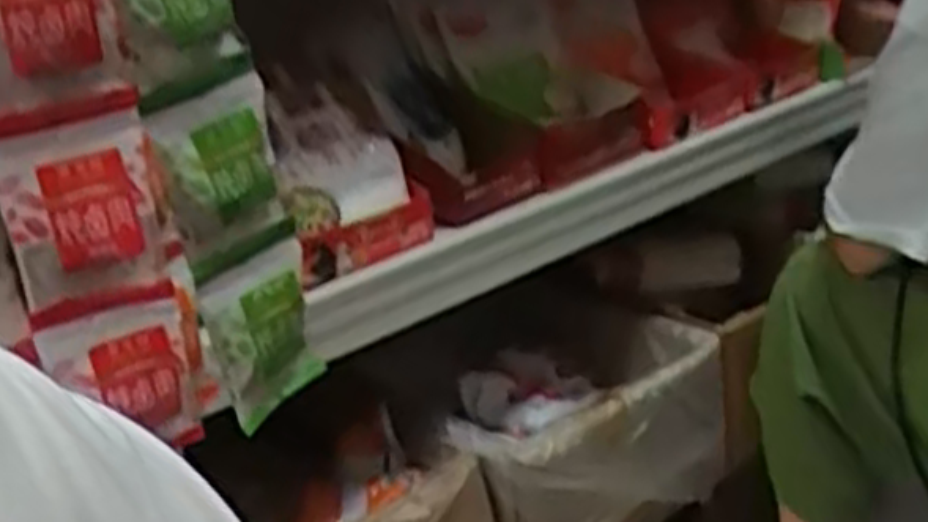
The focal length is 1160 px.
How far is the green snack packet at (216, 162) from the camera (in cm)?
76.4
